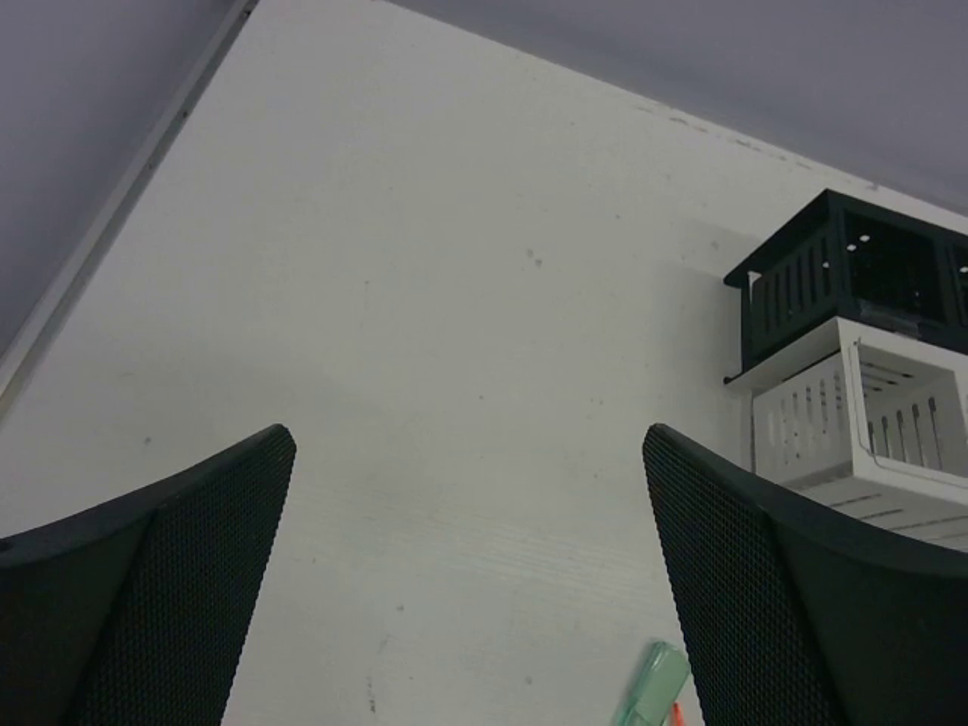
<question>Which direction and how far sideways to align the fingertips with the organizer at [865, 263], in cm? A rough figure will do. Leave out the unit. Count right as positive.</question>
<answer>30</answer>
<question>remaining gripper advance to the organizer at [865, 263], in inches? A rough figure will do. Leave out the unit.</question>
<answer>11</answer>
